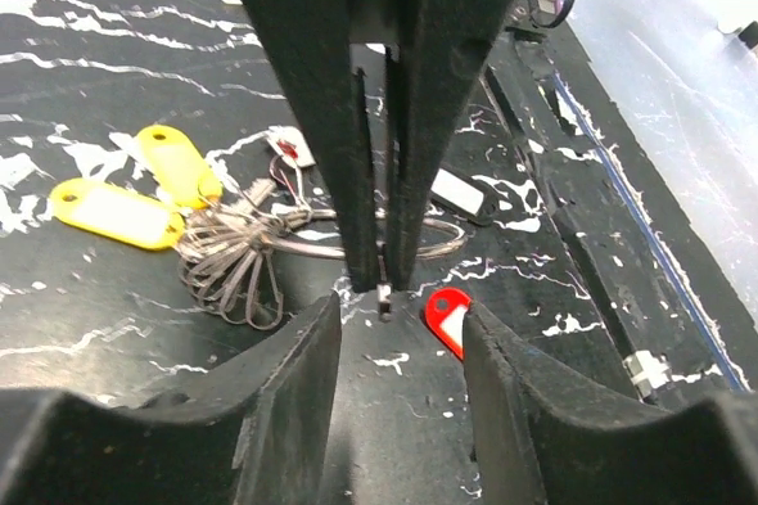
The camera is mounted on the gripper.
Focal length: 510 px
Operator: State the position of the red tag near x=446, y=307 relative to the fingertips of the gripper as x, y, z values in m, with the camera axes being x right, y down, z forward.
Robot: (0.022, 0.009, 0.077)
Operator: Give me the signed offset of the yellow-tagged key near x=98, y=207 from the camera along each of the axes x right, y down, z forward, in m.
Robot: (-0.120, -0.015, 0.197)
